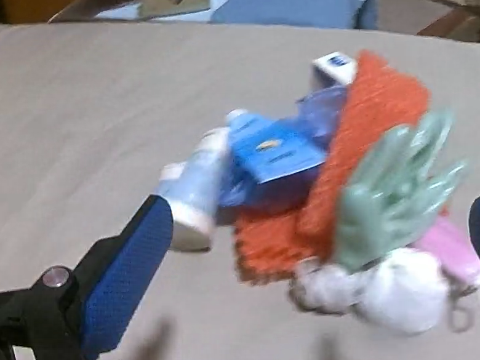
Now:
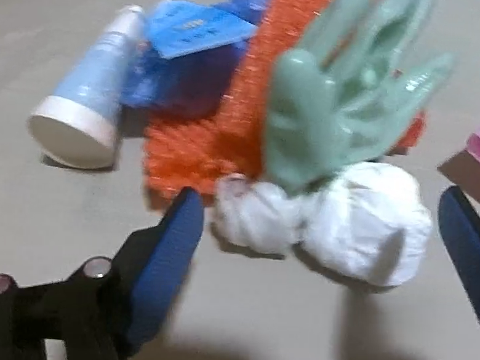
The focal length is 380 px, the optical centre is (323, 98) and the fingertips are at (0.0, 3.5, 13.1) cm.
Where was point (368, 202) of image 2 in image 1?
[404, 277]
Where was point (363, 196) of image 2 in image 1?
[401, 273]
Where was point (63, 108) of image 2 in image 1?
[177, 211]
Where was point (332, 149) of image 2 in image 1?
[379, 242]
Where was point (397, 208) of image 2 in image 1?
[424, 281]
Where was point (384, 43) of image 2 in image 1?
[416, 163]
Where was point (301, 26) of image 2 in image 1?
[357, 156]
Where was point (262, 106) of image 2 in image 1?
[331, 213]
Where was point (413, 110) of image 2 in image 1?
[437, 207]
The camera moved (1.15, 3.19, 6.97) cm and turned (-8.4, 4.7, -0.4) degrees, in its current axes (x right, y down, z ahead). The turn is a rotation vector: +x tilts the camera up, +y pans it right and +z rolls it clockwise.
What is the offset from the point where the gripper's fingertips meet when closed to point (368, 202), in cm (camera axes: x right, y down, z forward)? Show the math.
Match in image 1: (404, 277)
Lens distortion: too large to triangulate
Depth ≈ 14.4 cm
Right of the camera = (x − centre x) × depth / focal length = (368 − 323) × 14.4 / 380 = 1.7 cm
Down from the camera = (y − centre y) × depth / focal length = (202 − 98) × 14.4 / 380 = 3.9 cm
From the fingertips = (right, down, depth) − fingertips = (1.7, 3.9, 14.4) − (0.0, 3.5, 13.1) = (1.7, 0.4, 1.3) cm
Is that point where the fingertips would close? maybe
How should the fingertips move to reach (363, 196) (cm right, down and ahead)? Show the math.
Match in image 1: (401, 273)
Lens distortion: too large to triangulate
Depth ≈ 14.5 cm
Right of the camera = (x − centre x) × depth / focal length = (363 − 323) × 14.5 / 380 = 1.5 cm
Down from the camera = (y − centre y) × depth / focal length = (196 − 98) × 14.5 / 380 = 3.7 cm
From the fingertips = (right, down, depth) − fingertips = (1.5, 3.7, 14.5) − (0.0, 3.5, 13.1) = (1.5, 0.2, 1.4) cm
Is that point where the fingertips would close? maybe
